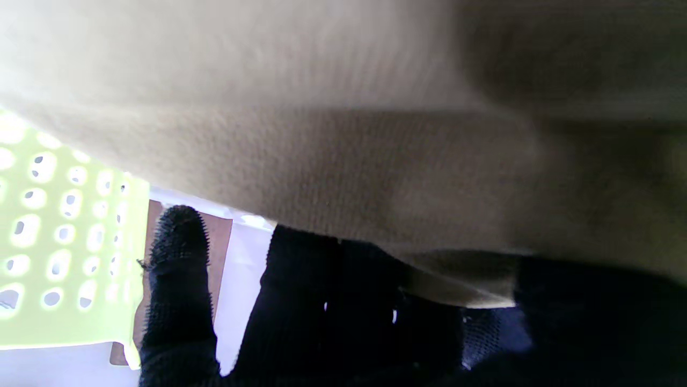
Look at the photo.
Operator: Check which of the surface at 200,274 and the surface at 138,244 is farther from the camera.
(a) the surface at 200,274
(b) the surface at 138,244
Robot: b
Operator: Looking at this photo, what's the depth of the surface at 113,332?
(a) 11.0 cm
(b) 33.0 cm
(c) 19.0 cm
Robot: c
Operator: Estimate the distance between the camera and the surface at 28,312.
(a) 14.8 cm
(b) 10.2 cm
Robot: a
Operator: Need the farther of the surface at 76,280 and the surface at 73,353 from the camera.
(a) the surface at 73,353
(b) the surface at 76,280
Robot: a
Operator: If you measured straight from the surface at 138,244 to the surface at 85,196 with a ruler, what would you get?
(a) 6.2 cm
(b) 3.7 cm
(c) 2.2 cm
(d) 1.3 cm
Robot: a
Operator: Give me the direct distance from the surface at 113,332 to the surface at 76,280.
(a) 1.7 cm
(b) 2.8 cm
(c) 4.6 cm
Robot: c
